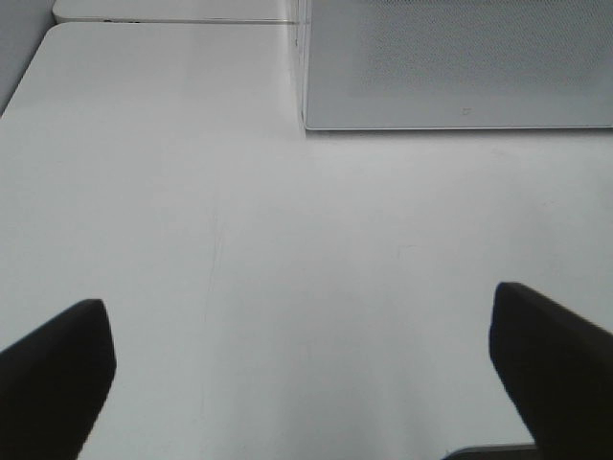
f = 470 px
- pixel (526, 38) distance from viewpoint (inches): 17.2
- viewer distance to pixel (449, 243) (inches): 17.1
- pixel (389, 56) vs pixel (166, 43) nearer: pixel (389, 56)
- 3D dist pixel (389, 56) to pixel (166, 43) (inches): 13.5
